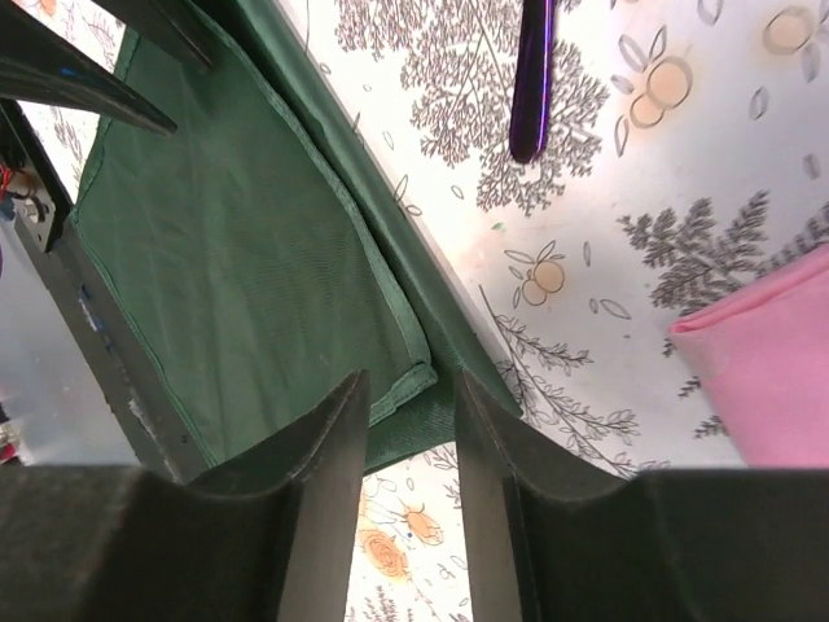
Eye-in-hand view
Query: Which side of the frame, left or right, holds the cloth at [755, 349]?
Result: right
Query: For someone facing the lens head-on, which arm, right or left, would have to reach across their body to touch the cloth at [755, 349]?
Result: right
